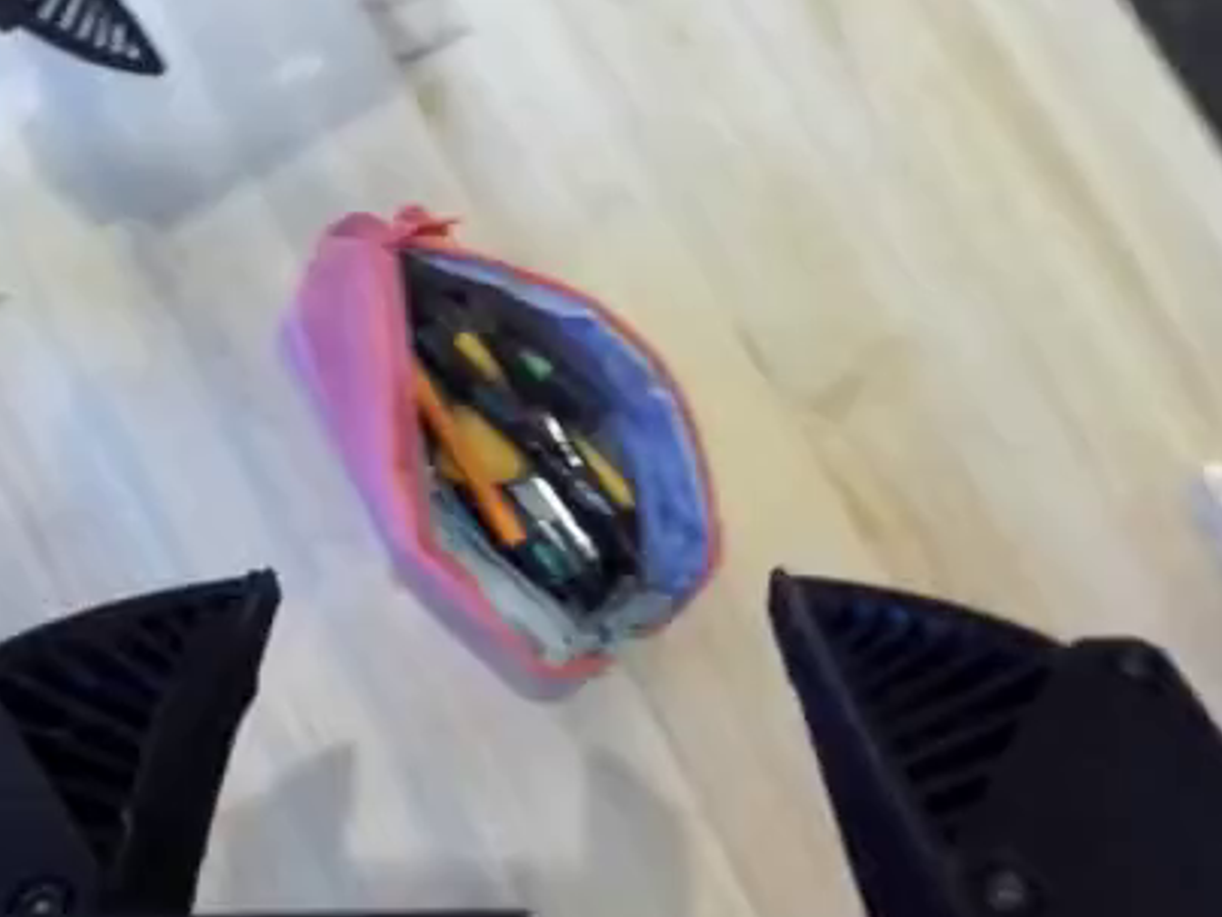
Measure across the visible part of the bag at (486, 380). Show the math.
True size: about 20.0 cm
Edge pixels: (400, 216), (623, 639)
Size in pixels = sqrt((623 - 400)^2 + (639 - 216)^2) = 478 px
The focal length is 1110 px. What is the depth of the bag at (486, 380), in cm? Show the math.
Depth = focal length * true size / size in pixels = 1110 * 20.0 / 478 = 46.4 cm
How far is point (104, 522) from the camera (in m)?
0.49
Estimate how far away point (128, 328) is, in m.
0.51
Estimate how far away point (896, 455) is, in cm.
55.3
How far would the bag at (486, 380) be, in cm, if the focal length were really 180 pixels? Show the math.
Depth = focal length * true size / size in pixels = 180 * 20.0 / 478 = 7.5 cm
